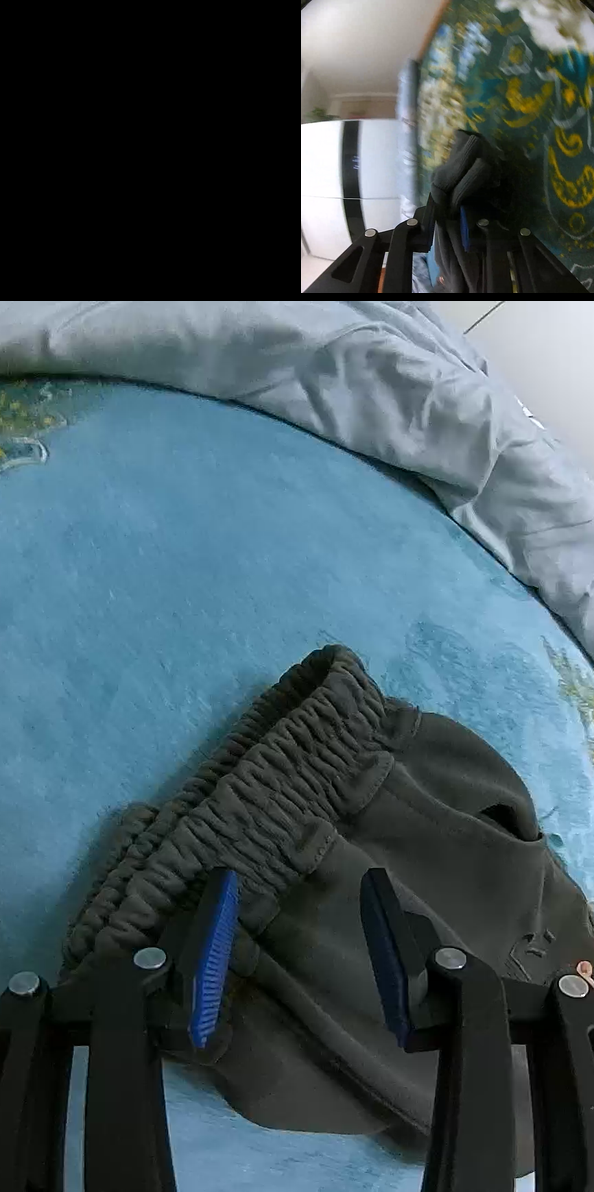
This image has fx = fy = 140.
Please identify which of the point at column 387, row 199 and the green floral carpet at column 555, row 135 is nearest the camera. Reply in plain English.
The green floral carpet at column 555, row 135 is closer.

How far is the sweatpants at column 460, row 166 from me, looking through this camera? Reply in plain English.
Its depth is about 103 millimetres.

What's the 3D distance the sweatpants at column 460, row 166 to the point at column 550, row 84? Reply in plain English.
Best guess: 112 millimetres.

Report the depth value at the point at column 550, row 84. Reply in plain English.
About 93 millimetres.

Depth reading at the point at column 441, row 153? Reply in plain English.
It's 362 millimetres away.

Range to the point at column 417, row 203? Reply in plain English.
Approximately 588 millimetres.

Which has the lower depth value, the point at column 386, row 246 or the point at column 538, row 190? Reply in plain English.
The point at column 386, row 246 is closer to the camera.

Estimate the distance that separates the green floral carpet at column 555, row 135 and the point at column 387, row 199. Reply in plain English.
Around 1828 millimetres, point to point.

